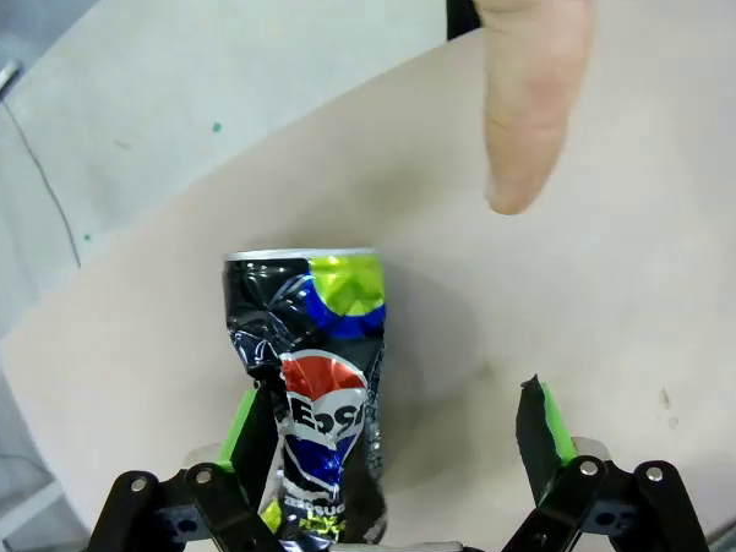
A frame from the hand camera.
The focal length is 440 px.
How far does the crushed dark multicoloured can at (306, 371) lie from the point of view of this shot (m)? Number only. 0.12
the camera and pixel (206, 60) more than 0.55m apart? Yes.
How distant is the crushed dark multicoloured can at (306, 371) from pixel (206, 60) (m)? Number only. 1.18
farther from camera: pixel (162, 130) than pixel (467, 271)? Yes.
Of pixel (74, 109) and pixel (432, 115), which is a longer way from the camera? pixel (74, 109)
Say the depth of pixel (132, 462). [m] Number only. 0.19
